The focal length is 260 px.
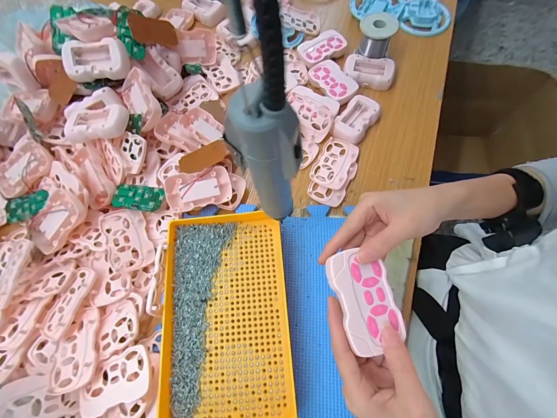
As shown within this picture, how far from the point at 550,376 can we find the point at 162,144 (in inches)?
19.22

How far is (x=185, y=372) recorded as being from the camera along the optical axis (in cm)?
30.2

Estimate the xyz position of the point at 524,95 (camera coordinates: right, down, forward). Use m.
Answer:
(0.976, -0.452, 1.029)

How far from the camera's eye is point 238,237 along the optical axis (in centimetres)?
36.0

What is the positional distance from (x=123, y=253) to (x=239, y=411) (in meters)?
0.24

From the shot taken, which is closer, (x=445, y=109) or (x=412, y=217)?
(x=412, y=217)

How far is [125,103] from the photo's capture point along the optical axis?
0.40 metres

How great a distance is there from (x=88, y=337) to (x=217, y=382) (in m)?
0.17

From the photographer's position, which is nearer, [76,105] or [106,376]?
[106,376]

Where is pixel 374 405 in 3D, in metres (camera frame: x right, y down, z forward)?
(0.073, 0.149, 0.196)

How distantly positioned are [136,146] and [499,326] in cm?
47.1

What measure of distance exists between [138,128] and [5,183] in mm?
230

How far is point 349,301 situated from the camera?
225 millimetres

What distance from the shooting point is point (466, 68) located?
970mm

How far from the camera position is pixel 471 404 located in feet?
0.82

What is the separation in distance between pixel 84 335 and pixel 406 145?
52.8 centimetres

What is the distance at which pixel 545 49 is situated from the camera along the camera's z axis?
1470 mm

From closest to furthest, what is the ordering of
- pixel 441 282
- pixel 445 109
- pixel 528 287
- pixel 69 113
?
pixel 528 287 < pixel 441 282 < pixel 69 113 < pixel 445 109

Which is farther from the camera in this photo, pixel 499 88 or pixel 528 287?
pixel 499 88

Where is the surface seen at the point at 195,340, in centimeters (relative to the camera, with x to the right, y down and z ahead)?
(-10.1, 15.9, 31.4)

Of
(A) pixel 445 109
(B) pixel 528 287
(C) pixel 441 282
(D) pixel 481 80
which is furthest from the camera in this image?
(A) pixel 445 109

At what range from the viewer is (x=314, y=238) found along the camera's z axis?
0.36m

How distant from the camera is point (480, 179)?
0.29m
